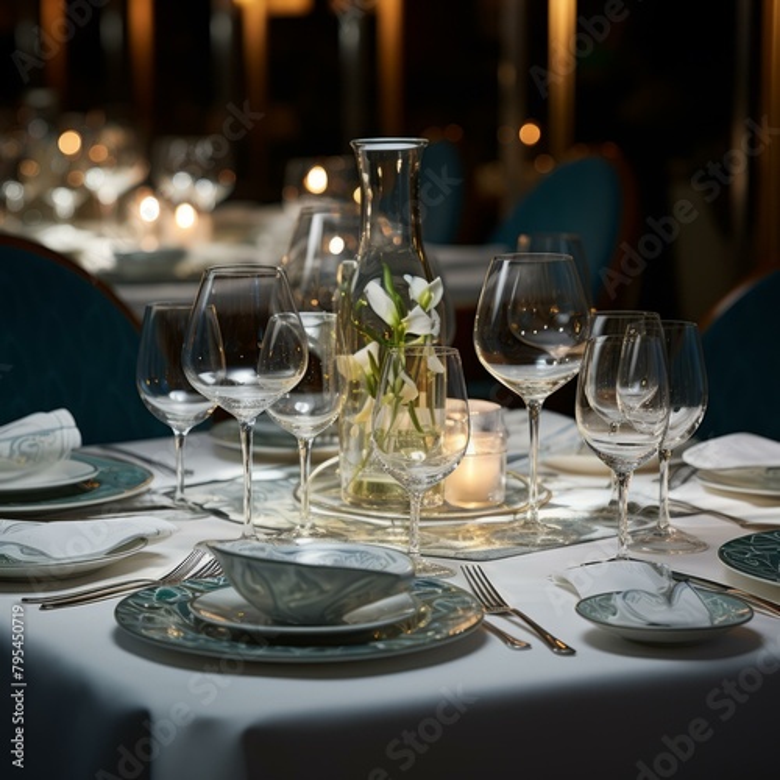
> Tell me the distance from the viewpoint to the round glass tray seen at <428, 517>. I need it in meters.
Looks like 1.88 m.
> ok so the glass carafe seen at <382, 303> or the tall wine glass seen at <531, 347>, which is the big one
The glass carafe is bigger.
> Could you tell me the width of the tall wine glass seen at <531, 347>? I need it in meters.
roughly 0.09 m
